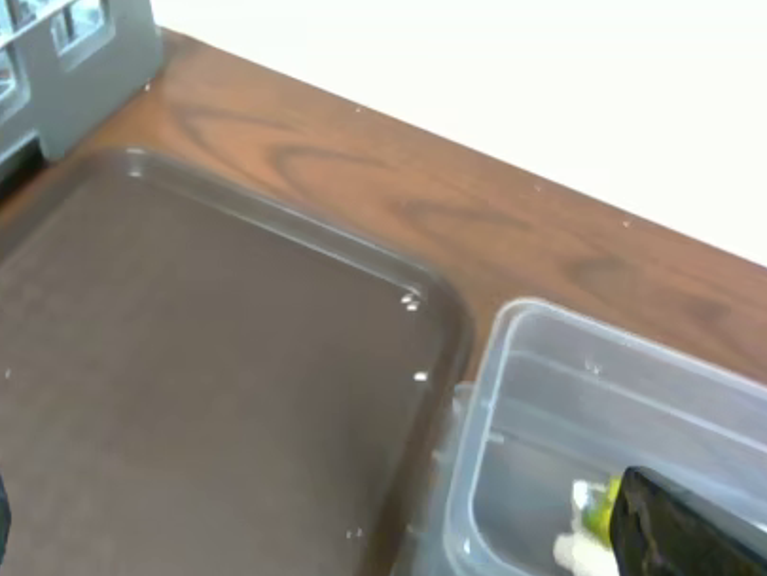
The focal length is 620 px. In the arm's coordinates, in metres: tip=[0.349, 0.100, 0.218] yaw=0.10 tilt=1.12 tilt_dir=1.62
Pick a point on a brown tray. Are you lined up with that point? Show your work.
Brown tray: at (196, 364)
Going straight down, the gripper lands: below the picture
Error right in the picture ≈ -0.044 m
Error up in the picture ≈ 0.164 m
Picture right, in the arm's axes = (cos(yaw), sin(yaw)) = (cos(0.10), sin(0.10)) = (0.995, 0.100)
Picture up, in the arm's axes = (-sin(yaw), cos(yaw)) = (-0.100, 0.995)
Move = error right * picture right + error up * picture up = -0.044 * (0.995, 0.100) + 0.164 * (-0.100, 0.995) = (-0.060, 0.159) m
Target = tip + move = (0.349, 0.100) + (-0.060, 0.159) = (0.289, 0.259) m
Length of the move = sqrt((-0.060)^2 + 0.159^2) = 0.170 m
Lined up (within 0.02 m)? 0.170 >= 0.02, so no
